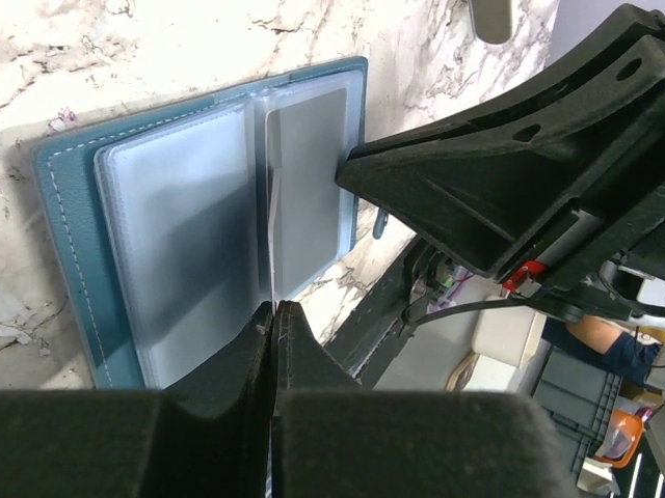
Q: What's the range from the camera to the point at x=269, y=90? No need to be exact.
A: 16 centimeters
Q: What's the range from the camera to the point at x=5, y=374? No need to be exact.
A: 11 centimeters
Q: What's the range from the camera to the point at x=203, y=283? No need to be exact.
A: 16 centimeters
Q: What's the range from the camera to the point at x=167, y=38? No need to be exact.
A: 12 centimeters
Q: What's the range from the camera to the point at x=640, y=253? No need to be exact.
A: 18 centimeters
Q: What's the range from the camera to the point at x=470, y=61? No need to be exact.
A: 34 centimeters
